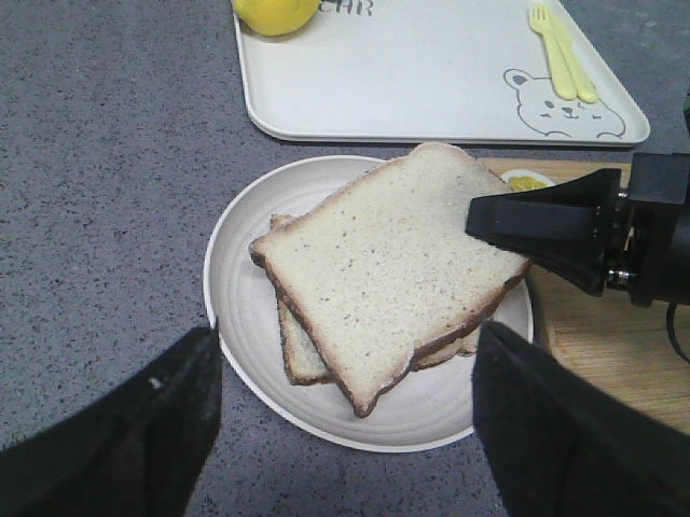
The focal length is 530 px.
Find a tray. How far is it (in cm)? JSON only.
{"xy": [410, 75], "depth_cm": 48.8}
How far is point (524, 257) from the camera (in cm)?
28.4
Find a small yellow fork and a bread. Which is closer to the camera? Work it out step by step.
Small yellow fork: at (560, 60), depth ≈ 54.5 cm
Bread: at (383, 270), depth ≈ 28.8 cm
Compare the depths: 28.8 < 54.5
Closer to the camera: bread
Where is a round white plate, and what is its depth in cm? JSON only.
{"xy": [243, 260], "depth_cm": 32.5}
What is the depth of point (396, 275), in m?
0.287
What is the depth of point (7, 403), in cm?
25.6
